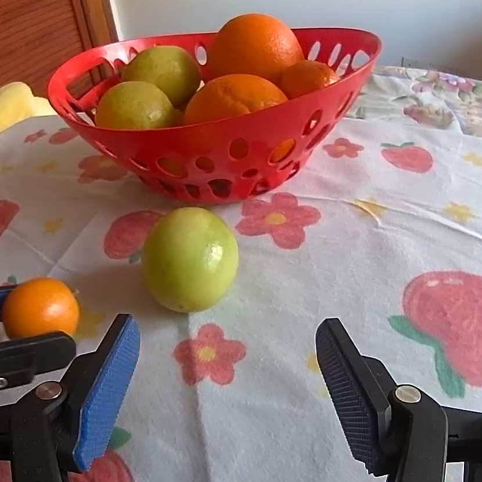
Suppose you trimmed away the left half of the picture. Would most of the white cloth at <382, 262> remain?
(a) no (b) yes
(b) yes
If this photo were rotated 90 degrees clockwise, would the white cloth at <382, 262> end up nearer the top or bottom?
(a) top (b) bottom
(b) bottom
